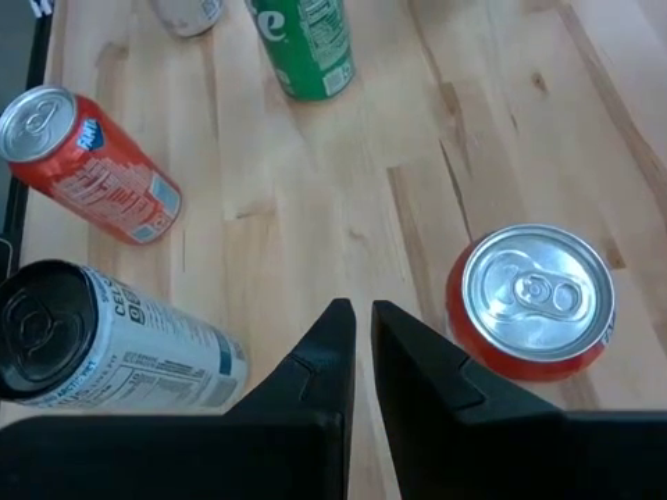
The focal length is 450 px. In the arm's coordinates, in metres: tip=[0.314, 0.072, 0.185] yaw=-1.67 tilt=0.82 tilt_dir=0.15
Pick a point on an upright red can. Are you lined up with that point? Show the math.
Upright red can: pixel (537, 300)
Where the gripper would land, going straight down: (428, 402)
Error right in the image ≈ 0.050 m
Error up in the image ≈ 0.024 m
Image right, in the arm's axes = (cos(yaw), sin(yaw)) = (cos(-1.67), sin(-1.67)) = (-0.099, -0.995)
Image up, in the arm's axes = (-sin(yaw), cos(yaw)) = (0.995, -0.099)
Move = error right * image right + error up * image up = 0.050 * (-0.099, -0.995) + 0.024 * (0.995, -0.099) = (0.019, -0.052) m
Target = tip + move = (0.314, 0.072) + (0.019, -0.052) = (0.333, 0.020) m
Distance to move = sqrt(0.019^2 + (-0.052)^2) = 0.055 m
Lined up (within 0.02 m)? 0.055 >= 0.02, so no
